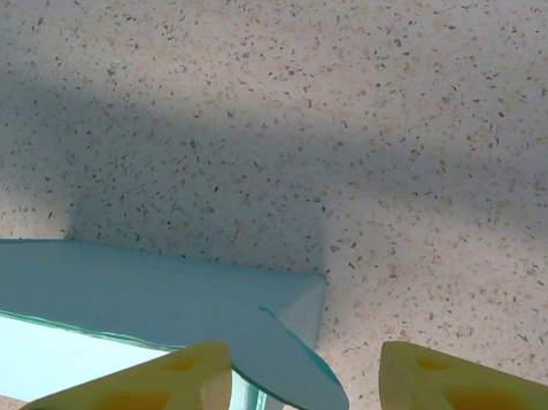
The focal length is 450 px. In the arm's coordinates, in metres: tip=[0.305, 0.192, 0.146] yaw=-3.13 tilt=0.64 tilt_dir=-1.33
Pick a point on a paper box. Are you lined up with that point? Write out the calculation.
Paper box: pixel (33, 318)
Spot straight below the gripper: (348, 309)
Offset right in the picture ~ -0.088 m
Offset up in the picture ~ 0.005 m
Picture right, in the arm's axes = (cos(yaw), sin(yaw)) = (cos(-3.13), sin(-3.13)) = (-1.000, -0.012)
Picture up, in the arm's axes = (-sin(yaw), cos(yaw)) = (0.012, -1.000)
Move = offset right * picture right + offset up * picture up = -0.088 * (-1.000, -0.012) + 0.005 * (0.012, -1.000) = (0.088, -0.004) m
New position = tip + move = (0.305, 0.192) + (0.088, -0.004) = (0.393, 0.188) m
Length of the move = sqrt(0.088**2 + (-0.004)**2) = 0.088 m
Lined up (within 0.02 m)? 0.088 >= 0.02, so no
